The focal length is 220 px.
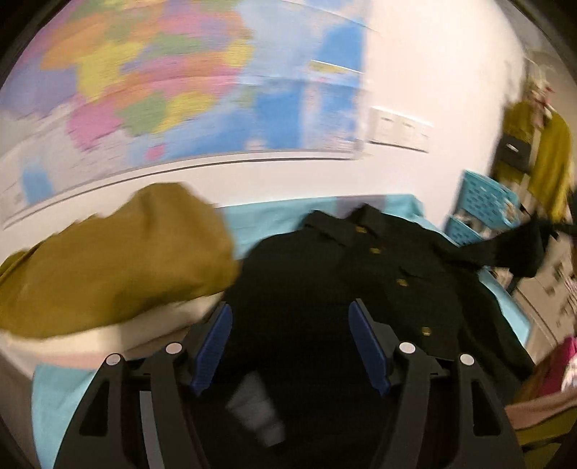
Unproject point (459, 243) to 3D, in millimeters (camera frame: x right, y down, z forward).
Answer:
(750, -16, 766)

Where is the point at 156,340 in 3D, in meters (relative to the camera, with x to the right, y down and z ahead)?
(-0.147, 0.104, 0.198)

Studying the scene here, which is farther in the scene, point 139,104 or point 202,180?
point 202,180

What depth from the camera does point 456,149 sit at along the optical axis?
0.57 m

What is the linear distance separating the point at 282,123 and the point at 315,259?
25.6 centimetres

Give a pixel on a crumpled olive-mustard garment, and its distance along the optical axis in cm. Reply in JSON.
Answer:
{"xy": [119, 263], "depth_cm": 18.6}

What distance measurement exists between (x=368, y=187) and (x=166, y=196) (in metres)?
0.47

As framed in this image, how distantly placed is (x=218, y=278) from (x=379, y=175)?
486 millimetres

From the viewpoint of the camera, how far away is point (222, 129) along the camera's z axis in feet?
1.10

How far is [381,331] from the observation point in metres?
0.08

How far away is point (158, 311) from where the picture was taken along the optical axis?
0.19 meters

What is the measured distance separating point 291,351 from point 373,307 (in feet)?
0.41

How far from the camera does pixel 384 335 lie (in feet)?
0.27

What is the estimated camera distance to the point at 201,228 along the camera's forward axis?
259 millimetres

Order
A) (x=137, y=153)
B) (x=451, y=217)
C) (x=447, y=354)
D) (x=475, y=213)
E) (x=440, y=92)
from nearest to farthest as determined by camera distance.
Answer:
(x=447, y=354), (x=137, y=153), (x=440, y=92), (x=475, y=213), (x=451, y=217)

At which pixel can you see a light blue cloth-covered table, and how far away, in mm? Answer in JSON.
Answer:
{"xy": [263, 217], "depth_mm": 453}

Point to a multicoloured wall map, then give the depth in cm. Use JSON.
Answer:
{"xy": [173, 79], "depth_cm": 24.6}

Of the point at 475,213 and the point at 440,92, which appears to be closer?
the point at 440,92

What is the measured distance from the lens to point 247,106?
326 mm

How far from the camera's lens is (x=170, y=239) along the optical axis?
0.736 feet
